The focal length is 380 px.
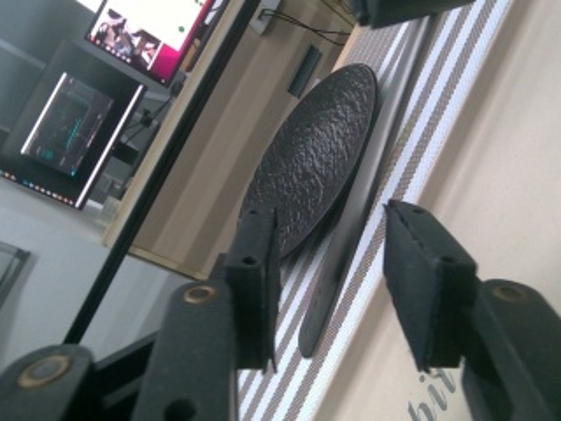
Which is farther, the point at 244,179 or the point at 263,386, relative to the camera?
the point at 244,179

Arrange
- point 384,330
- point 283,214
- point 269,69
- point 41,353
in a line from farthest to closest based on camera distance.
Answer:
point 269,69 → point 283,214 → point 384,330 → point 41,353

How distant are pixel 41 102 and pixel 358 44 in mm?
1558

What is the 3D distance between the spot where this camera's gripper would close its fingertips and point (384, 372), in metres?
0.104

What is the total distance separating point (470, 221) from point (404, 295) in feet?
0.352

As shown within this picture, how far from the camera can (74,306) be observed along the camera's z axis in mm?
1297

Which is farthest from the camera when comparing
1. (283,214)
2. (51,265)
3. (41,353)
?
(51,265)

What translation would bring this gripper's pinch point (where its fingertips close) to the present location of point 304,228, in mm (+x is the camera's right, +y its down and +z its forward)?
(4, 7, 178)

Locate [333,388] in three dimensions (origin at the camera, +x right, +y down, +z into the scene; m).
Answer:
(0.028, 0.091, 0.193)

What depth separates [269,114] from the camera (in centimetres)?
147.9

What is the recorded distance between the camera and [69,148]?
1.607 m

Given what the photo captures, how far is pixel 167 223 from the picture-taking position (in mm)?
1389

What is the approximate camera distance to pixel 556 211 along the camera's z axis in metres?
0.143

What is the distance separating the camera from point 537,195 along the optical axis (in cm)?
15.3

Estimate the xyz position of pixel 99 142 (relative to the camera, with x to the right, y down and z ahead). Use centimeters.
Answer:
(-76.8, -28.7, 163.9)

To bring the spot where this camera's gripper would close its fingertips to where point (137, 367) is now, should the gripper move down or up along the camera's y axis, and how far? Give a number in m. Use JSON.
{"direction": "down", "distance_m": 0.021}

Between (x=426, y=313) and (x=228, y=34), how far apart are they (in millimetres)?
1132

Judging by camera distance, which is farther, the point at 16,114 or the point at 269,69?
the point at 16,114

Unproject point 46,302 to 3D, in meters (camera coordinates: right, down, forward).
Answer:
(-0.762, 0.300, 1.264)

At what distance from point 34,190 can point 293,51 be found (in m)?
1.188

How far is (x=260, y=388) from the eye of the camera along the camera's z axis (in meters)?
0.272

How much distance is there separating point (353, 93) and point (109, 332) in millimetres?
1315

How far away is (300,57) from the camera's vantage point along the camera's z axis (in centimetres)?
147.7

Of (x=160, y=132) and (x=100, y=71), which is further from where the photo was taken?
(x=100, y=71)

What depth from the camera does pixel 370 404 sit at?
0.179 m

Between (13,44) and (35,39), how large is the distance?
0.095 metres

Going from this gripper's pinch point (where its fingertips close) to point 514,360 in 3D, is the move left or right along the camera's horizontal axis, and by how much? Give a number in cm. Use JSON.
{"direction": "right", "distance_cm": 2.0}
